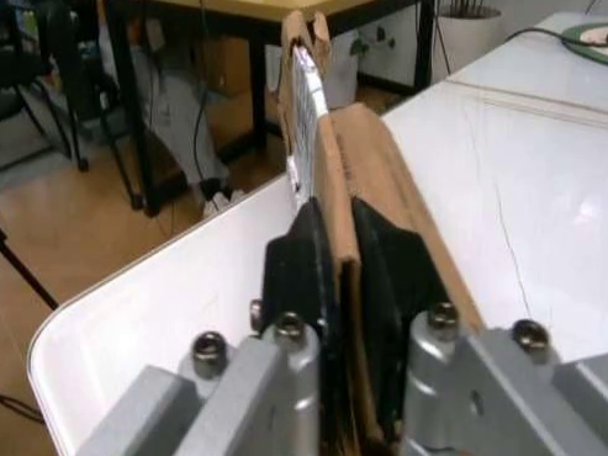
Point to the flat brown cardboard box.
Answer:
(352,159)

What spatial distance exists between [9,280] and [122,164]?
647 mm

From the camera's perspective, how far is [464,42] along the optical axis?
1.955 metres

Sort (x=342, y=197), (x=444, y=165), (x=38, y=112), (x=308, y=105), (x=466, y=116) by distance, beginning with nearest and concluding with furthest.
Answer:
(x=342, y=197) < (x=308, y=105) < (x=444, y=165) < (x=466, y=116) < (x=38, y=112)

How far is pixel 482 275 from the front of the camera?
0.647 feet

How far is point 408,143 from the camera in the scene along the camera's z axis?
1.005 ft

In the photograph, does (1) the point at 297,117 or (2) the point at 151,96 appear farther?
(2) the point at 151,96

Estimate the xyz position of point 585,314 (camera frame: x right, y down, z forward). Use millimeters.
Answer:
(124, 29, 177)

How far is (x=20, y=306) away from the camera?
1.389 meters

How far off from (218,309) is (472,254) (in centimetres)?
13.1

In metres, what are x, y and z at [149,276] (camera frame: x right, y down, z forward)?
(-0.079, 0.019, 0.203)

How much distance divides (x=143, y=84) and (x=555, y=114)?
63.19 inches

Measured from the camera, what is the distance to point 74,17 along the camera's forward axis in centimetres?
162.9

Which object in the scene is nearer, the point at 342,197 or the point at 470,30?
the point at 342,197

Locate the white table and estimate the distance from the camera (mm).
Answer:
(544, 210), 236 mm

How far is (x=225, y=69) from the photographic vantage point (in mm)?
2688

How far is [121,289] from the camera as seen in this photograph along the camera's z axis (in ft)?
0.647

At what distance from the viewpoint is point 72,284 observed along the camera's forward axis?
1462 mm

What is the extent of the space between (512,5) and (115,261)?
2.203 meters
